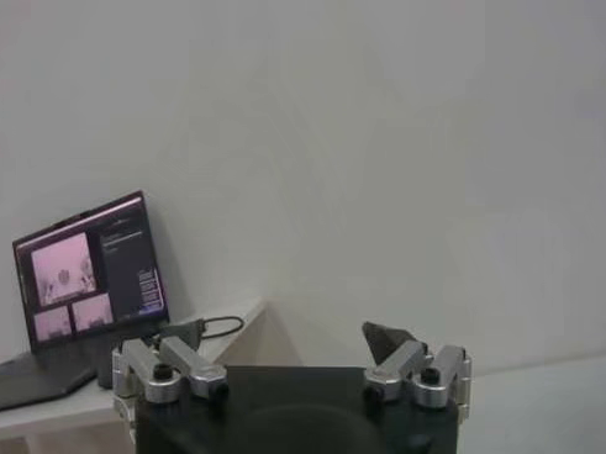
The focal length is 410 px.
Along the viewing direction, how far away is pixel 474,68?
=> 0.626 m
Say how far pixel 46,40 is from pixel 240,128.
=> 0.503 m
Please give distance of pixel 412,77 from pixel 556,68.
=> 0.192 m
How far are pixel 474,68 and pixel 332,235 from each other?
=> 0.333 m
Give me the range from the camera to pixel 240,128.
=> 0.733 m
Where along the depth axis is pixel 412,77, counting from the camera?
=> 0.650 m
Which has more distance from the camera: pixel 556,68 or pixel 46,40?
=> Pixel 46,40
